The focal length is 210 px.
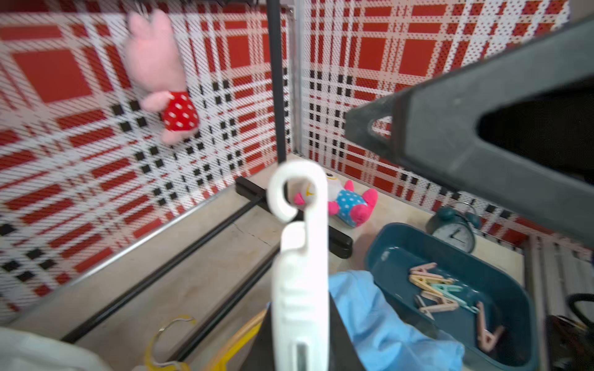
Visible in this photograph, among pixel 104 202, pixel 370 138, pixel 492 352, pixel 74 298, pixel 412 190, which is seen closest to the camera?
pixel 370 138

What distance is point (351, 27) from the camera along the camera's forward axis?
0.56 m

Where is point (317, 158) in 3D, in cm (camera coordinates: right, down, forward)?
(7.1, -9.5, 85.8)

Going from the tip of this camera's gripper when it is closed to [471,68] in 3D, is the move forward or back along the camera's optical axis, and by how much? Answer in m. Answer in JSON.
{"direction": "back", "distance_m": 0.056}

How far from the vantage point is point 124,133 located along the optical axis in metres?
0.44

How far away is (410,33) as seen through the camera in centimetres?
49.1

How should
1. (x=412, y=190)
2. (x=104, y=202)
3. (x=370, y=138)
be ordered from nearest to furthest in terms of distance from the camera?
(x=370, y=138), (x=104, y=202), (x=412, y=190)

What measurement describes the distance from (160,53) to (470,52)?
605 mm

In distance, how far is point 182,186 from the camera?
594mm

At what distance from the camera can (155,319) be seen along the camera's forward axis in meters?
0.37

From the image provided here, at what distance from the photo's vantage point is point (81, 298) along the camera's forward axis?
402mm

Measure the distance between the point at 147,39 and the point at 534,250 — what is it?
0.88m

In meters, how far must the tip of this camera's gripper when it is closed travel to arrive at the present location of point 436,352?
0.22

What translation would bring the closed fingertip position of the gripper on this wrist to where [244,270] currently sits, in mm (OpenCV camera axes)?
(-119, 123, 350)

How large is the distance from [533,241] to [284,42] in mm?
831

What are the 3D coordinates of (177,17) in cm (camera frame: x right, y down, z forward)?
(-25.2, -32.0, 42.8)

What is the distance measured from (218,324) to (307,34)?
0.74m

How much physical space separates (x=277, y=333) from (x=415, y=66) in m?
0.62

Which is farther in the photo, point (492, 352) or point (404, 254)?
point (404, 254)

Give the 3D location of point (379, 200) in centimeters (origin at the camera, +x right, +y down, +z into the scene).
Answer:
(23.4, 4.7, 61.4)

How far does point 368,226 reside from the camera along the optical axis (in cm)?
53.5

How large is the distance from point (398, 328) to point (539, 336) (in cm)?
31.1

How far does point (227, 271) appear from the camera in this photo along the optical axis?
44.3 cm

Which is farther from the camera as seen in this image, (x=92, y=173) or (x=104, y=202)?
(x=104, y=202)

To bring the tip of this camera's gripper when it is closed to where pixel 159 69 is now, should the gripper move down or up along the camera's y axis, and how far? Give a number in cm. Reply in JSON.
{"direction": "up", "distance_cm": 23.3}

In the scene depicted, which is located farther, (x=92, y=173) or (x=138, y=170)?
(x=138, y=170)

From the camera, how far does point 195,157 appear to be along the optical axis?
59.0 cm
